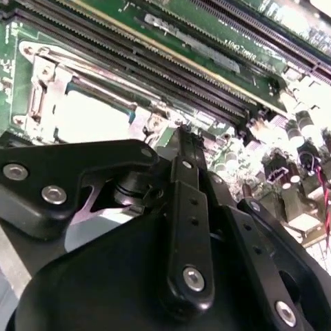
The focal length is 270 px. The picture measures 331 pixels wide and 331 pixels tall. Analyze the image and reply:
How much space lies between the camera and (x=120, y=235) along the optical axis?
0.243 feet

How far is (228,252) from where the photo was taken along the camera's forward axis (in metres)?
0.085

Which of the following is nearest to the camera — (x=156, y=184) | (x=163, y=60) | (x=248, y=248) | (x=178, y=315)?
(x=178, y=315)

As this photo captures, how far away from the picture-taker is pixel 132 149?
110mm

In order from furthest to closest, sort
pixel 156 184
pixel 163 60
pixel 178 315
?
pixel 163 60, pixel 156 184, pixel 178 315

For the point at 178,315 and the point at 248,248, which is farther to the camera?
the point at 248,248

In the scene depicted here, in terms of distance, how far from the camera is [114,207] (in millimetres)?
106

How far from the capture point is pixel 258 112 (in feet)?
0.471

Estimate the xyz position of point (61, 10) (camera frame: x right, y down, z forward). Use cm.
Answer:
(-4.9, -7.4, 12.8)

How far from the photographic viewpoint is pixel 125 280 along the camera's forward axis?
0.063 metres

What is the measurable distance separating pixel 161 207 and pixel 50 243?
3.9 cm

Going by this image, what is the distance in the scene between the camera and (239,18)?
0.116 meters

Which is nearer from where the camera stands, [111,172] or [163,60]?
[111,172]

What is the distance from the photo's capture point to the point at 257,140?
0.152 meters

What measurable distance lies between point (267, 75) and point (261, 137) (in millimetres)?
33

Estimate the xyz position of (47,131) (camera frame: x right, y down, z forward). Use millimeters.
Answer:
(-79, -22, 182)

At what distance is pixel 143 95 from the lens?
0.158 metres

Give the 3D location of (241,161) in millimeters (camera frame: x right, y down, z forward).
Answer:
(52, -3, 188)

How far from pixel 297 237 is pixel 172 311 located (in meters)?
0.161

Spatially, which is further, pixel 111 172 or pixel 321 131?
pixel 321 131

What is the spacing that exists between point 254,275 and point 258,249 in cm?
1.2

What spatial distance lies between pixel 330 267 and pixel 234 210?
11.3 centimetres

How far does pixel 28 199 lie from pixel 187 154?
8.2cm
